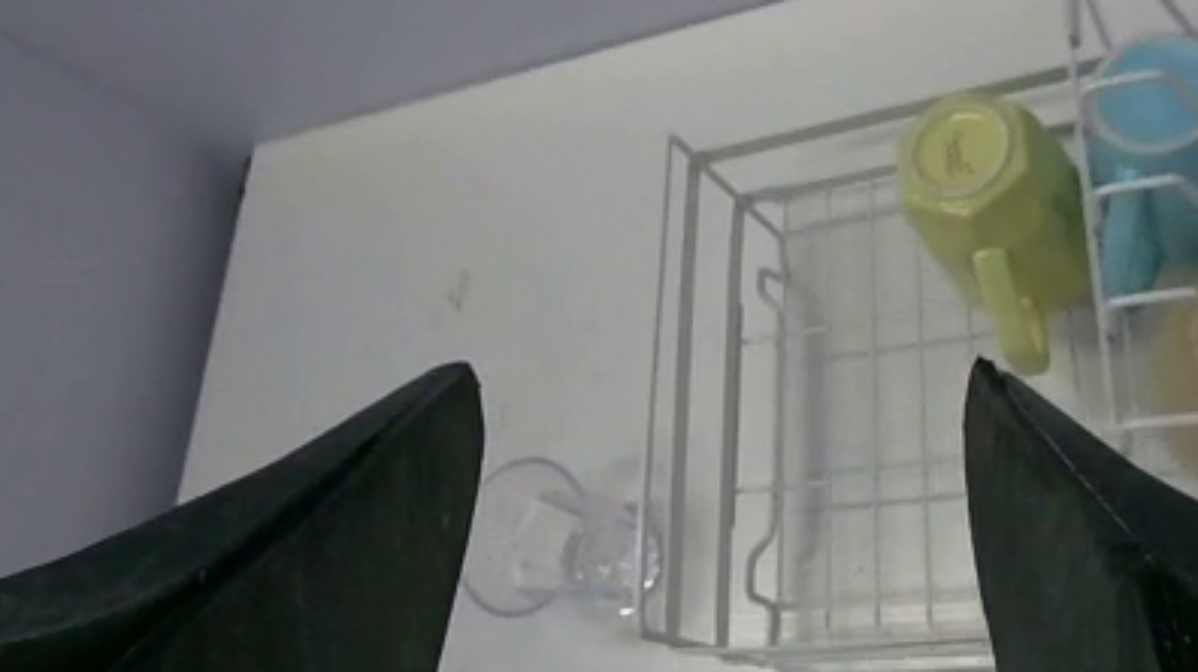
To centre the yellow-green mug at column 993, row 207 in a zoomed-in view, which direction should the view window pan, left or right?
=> right
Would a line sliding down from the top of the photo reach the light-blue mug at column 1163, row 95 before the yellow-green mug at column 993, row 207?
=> yes
